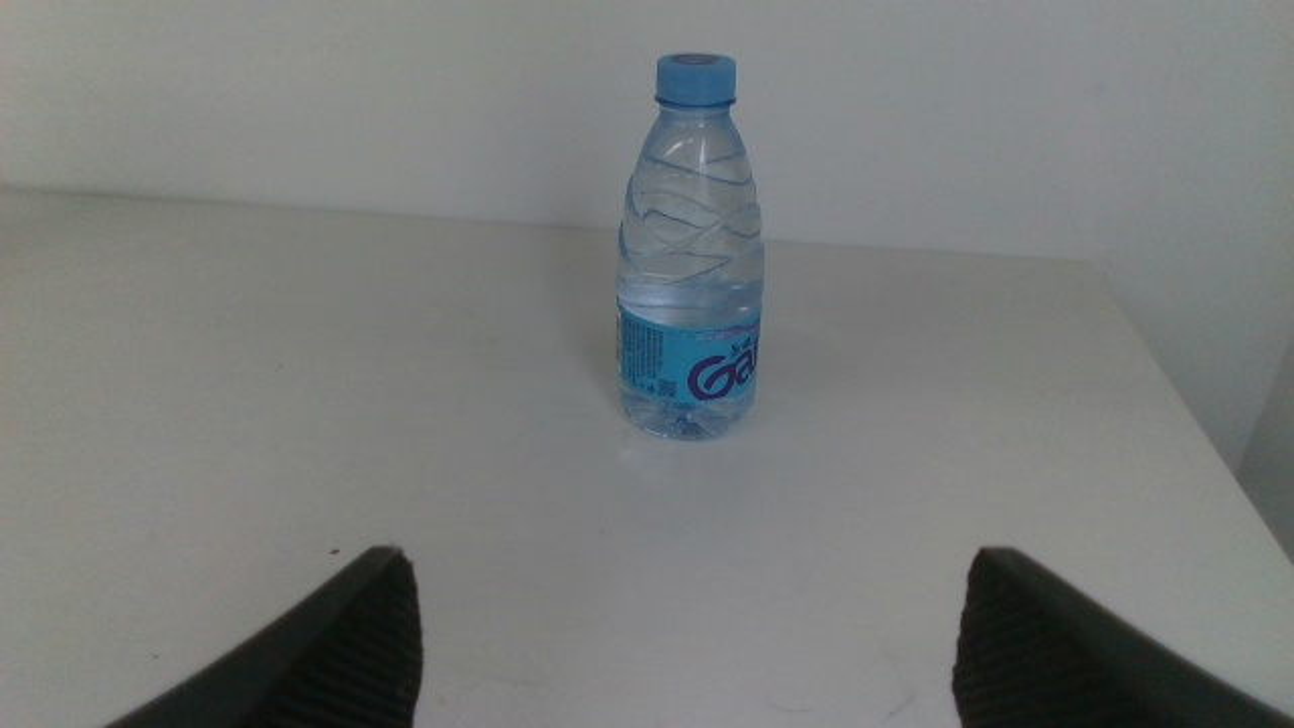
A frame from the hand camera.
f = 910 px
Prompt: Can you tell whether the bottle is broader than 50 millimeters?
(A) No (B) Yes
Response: B

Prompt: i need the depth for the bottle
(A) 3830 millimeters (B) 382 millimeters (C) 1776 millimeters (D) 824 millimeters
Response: B

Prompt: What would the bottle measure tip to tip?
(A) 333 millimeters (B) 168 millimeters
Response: B

